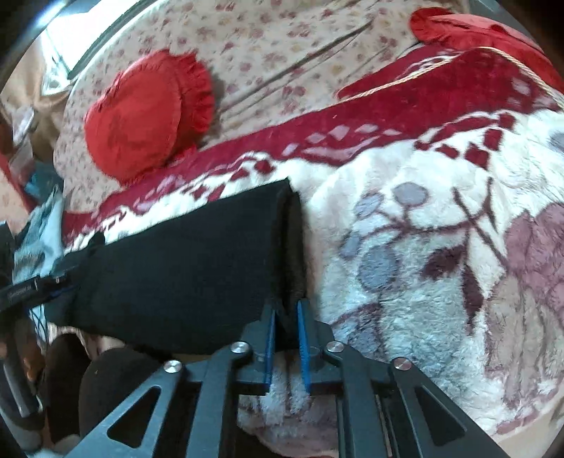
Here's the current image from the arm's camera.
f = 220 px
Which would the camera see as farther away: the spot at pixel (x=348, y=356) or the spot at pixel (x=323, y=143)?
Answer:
The spot at pixel (x=323, y=143)
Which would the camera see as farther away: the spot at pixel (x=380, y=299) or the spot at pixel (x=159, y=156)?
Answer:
The spot at pixel (x=159, y=156)
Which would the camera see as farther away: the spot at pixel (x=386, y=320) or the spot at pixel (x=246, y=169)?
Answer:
The spot at pixel (x=246, y=169)
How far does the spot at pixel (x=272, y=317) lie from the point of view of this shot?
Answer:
10.2 cm
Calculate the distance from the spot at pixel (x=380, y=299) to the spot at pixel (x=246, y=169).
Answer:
17.9 cm
